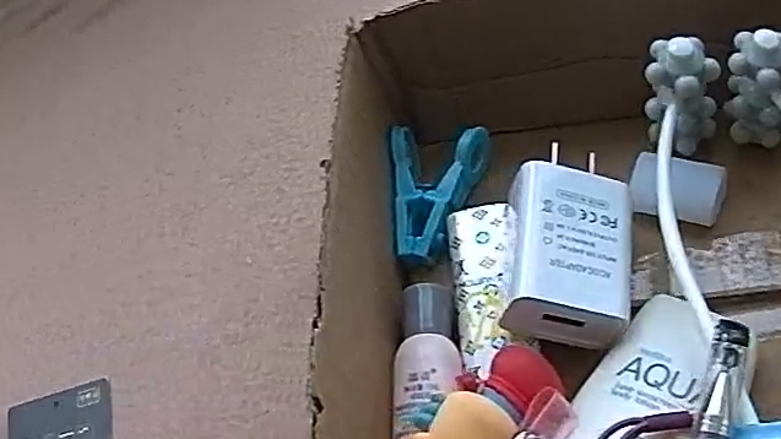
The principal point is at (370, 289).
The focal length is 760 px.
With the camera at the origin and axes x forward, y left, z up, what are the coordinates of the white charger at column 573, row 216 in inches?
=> (8.2, -2.2, 1.1)
